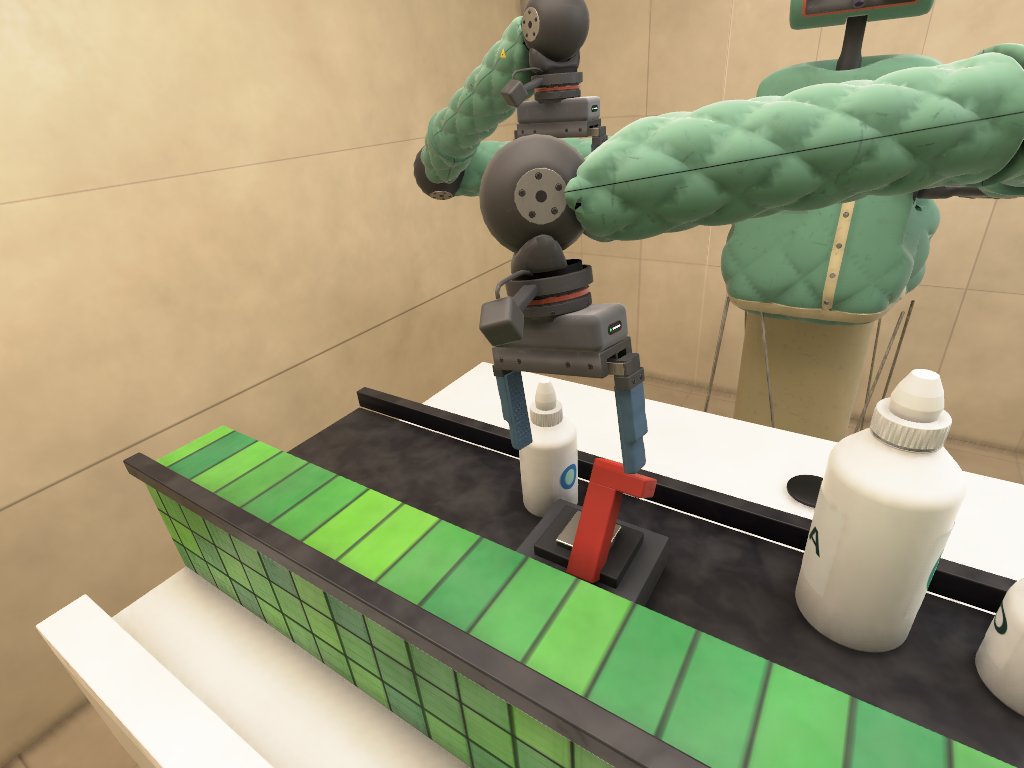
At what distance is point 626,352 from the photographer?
0.426m

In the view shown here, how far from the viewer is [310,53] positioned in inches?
61.78

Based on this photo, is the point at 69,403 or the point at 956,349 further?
the point at 956,349

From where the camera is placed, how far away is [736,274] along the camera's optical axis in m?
1.113

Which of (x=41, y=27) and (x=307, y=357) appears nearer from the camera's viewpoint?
(x=41, y=27)

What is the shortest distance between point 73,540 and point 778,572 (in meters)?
1.549

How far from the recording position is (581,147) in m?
1.105

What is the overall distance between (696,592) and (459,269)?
77.72 inches

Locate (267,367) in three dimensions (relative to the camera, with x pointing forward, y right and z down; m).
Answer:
(1.661, -0.749, -0.051)

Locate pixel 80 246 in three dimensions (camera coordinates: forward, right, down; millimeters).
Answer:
(1209, -961, -306)

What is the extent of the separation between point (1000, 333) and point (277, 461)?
2.383 metres

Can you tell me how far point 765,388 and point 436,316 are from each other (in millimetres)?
1338

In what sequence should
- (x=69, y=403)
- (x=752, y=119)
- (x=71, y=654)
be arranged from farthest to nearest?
1. (x=69, y=403)
2. (x=71, y=654)
3. (x=752, y=119)

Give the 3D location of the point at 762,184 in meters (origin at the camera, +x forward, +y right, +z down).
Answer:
(0.383, 0.177, -0.141)

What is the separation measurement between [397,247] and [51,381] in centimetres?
111.9

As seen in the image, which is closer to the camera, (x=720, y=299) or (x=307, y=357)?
(x=307, y=357)

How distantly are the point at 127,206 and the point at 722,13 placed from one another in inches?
79.18

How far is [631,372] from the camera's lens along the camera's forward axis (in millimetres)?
406

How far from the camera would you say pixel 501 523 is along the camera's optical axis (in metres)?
0.650

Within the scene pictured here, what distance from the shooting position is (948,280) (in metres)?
1.927

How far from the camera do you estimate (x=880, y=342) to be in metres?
2.128

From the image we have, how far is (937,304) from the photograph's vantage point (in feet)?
6.479

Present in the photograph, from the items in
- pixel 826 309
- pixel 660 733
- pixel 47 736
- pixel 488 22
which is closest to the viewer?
pixel 660 733
